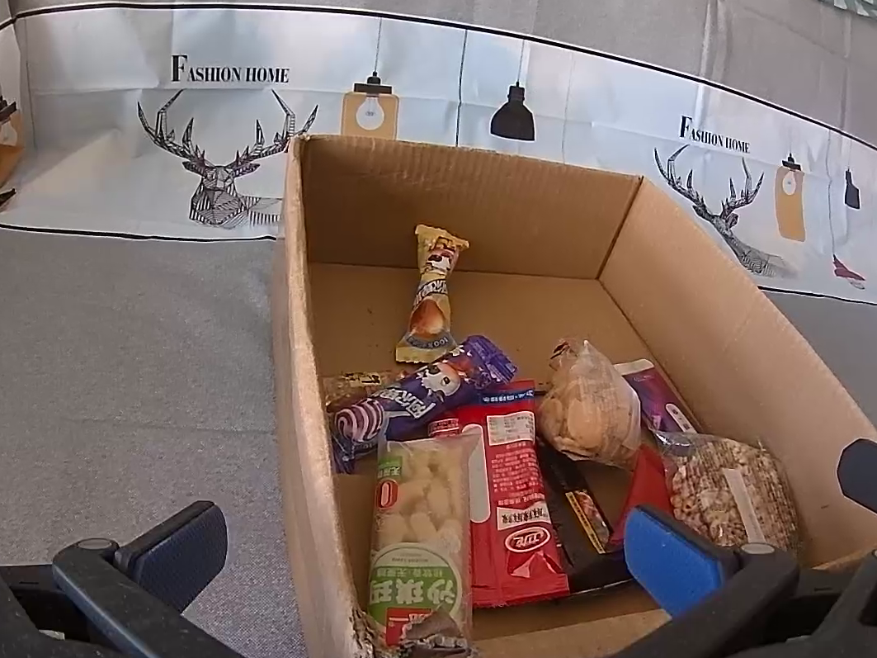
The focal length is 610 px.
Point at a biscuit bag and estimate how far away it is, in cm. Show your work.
Location: (422, 480)
Endpoints: (372, 556), (469, 557)
Apparent size = √((469 − 372)² + (557 − 556)²) = 97 px
True size ≈ 4.1 cm
Distance from the camera = focal length × true size / apparent size = 610 × 4.1 / 97 = 25.8 cm
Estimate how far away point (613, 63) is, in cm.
66.3
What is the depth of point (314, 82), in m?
0.599
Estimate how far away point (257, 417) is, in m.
0.365
